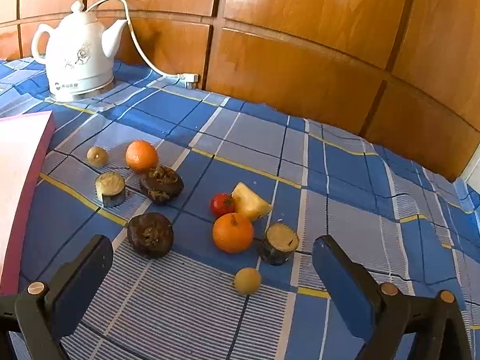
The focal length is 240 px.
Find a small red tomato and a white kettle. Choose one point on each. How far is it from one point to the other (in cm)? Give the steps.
Small red tomato: at (222, 204), depth ≈ 25.3 cm
White kettle: at (81, 50), depth ≈ 37.2 cm
Offset across the image ≈ 35.8 cm
Depth offset = 37.2 − 25.3 = 11.9 cm
Straight-line distance = √(offset across the image² + depth offset²) = √(35.8² + 11.9²) = 37.7 cm
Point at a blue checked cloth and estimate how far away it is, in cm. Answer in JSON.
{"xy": [167, 330], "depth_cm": 15.8}
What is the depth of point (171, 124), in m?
0.393
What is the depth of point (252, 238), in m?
0.220
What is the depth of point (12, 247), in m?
0.154
